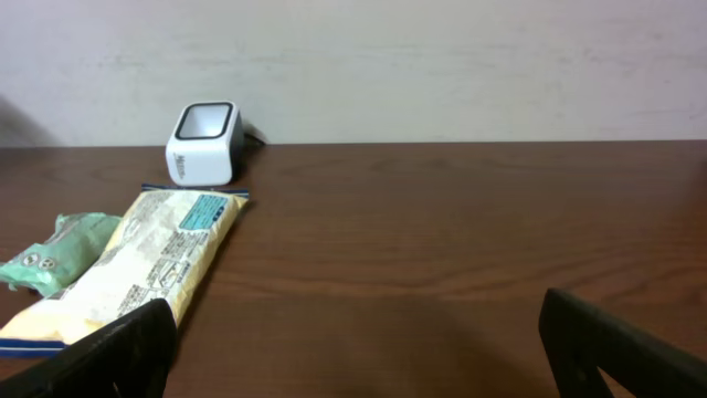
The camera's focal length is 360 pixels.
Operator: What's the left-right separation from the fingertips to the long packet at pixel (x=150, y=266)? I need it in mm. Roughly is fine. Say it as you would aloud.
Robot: left: one hundred seventy-nine millimetres
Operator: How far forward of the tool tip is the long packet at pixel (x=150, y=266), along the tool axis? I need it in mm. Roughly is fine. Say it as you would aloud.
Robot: one hundred ninety millimetres
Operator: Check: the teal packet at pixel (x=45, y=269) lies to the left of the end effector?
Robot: yes
